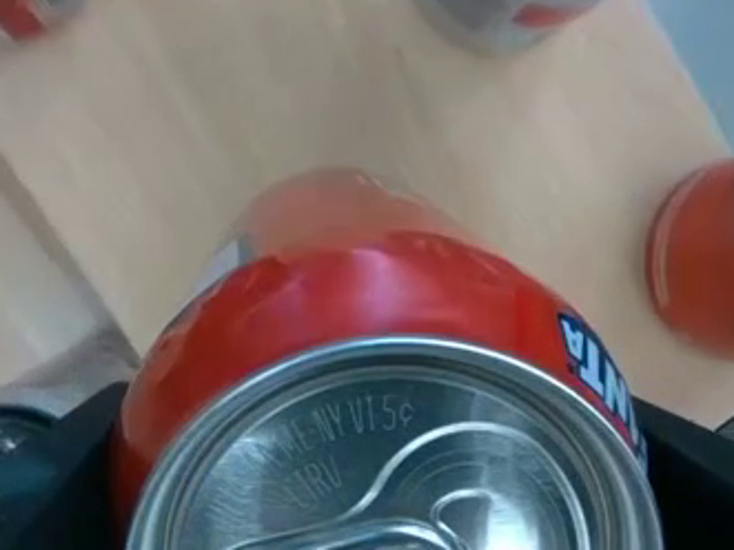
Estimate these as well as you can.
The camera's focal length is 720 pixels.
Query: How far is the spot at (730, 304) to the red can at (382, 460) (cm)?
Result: 15.4
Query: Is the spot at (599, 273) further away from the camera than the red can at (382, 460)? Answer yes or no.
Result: yes
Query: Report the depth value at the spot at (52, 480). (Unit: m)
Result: 0.071
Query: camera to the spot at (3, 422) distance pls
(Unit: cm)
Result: 20.7
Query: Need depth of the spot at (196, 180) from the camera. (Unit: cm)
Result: 22.0
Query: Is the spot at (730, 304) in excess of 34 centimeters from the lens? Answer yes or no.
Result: no
